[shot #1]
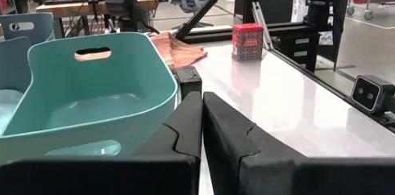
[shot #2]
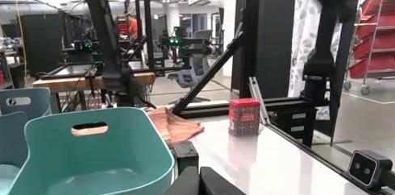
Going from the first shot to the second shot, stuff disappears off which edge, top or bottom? bottom
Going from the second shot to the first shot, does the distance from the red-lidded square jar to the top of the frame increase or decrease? decrease
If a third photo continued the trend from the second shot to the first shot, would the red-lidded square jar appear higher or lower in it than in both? higher
